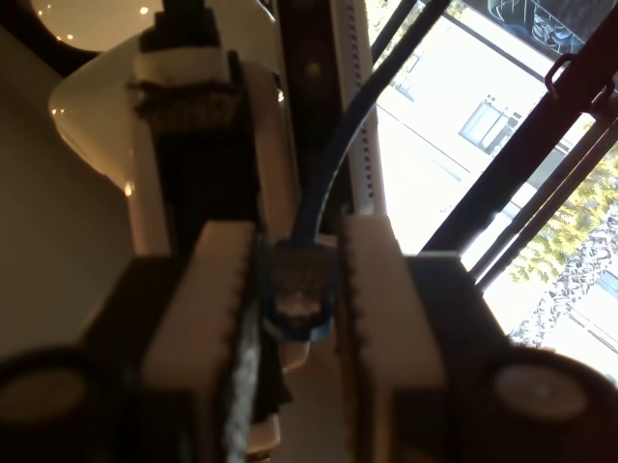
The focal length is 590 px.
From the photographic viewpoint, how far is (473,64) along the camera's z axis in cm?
320.3

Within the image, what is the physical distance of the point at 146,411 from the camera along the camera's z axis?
6.7cm

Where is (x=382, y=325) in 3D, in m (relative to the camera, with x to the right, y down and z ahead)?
(0.011, 0.013, 0.086)

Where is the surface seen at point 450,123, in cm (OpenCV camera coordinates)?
(81.3, -63.1, 334.1)

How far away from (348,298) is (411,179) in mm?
3475

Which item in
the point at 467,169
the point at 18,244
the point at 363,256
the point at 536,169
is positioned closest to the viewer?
the point at 363,256

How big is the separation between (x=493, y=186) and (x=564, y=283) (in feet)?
4.987

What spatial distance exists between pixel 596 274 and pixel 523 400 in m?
3.744

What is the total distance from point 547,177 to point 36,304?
79.03 inches

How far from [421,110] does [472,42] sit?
0.453m

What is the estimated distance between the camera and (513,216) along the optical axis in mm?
2537

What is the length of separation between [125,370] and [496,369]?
1.76 inches

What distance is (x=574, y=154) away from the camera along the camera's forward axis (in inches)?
93.38

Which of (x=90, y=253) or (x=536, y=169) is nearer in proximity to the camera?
(x=90, y=253)

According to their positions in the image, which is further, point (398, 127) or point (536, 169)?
point (398, 127)

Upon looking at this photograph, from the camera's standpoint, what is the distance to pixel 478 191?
2.402m

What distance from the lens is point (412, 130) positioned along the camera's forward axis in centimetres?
346.7

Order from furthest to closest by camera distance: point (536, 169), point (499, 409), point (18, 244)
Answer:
point (536, 169), point (18, 244), point (499, 409)

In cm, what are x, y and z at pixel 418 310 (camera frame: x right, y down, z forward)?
(1.7, 1.1, 8.7)

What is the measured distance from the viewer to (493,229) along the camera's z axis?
2.574 m

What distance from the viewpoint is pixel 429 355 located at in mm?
78

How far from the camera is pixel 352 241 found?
0.107 metres

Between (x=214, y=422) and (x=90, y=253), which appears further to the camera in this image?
(x=90, y=253)
